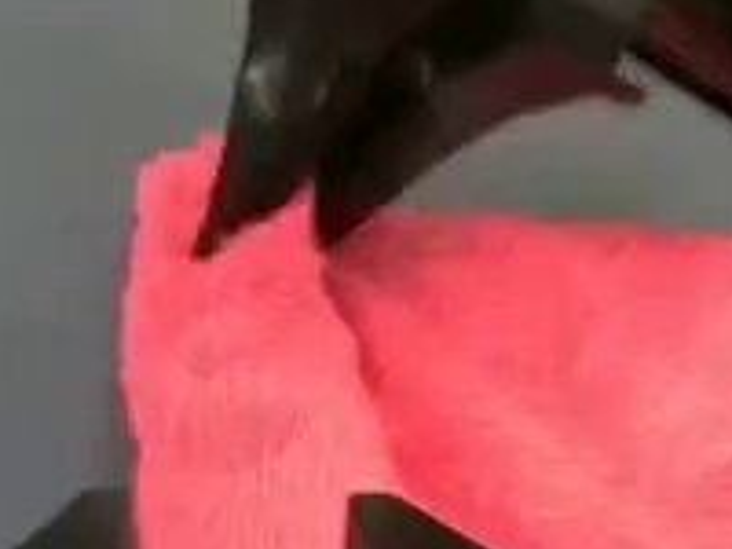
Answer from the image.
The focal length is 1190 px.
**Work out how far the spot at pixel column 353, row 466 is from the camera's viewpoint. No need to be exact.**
20 cm

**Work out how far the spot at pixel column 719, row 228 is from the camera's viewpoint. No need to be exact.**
33 cm

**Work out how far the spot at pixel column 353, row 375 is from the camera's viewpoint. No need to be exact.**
22 cm

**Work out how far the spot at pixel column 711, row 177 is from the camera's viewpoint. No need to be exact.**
35 cm

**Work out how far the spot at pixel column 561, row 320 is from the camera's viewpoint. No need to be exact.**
27 cm

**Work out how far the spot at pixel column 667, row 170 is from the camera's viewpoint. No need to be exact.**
35 cm

